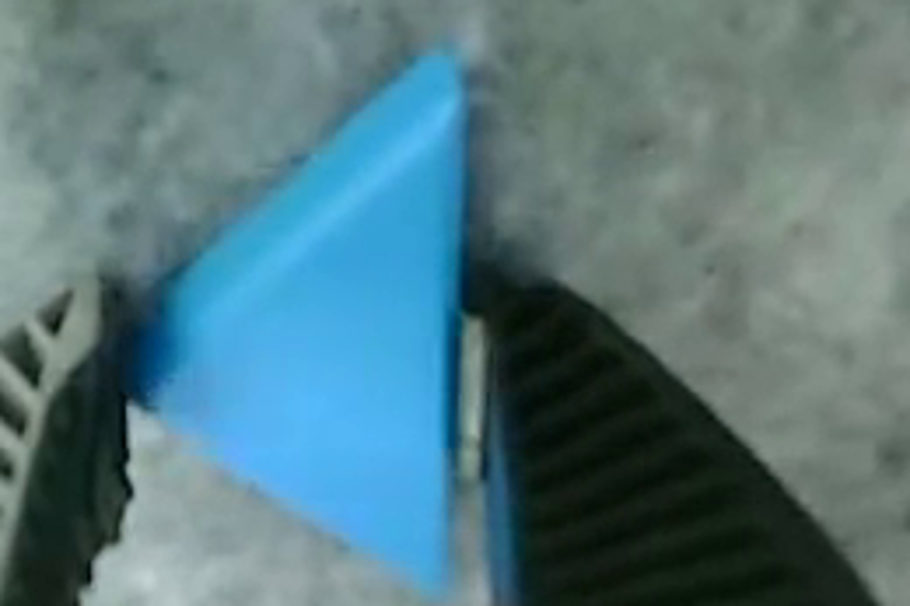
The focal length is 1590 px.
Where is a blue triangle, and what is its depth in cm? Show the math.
Location: (302, 338)
Opposite edges: (154, 309), (455, 323)
Size in pixels = √((455 − 154)² + (323 − 309)²) = 301 px
Real size ≈ 2.1 cm
Distance from the camera = focal length × real size ÷ size in pixels = 1590 × 2.1 ÷ 301 = 11.1 cm
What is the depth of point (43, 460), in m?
0.10
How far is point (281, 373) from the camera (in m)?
0.11
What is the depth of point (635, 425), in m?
0.10
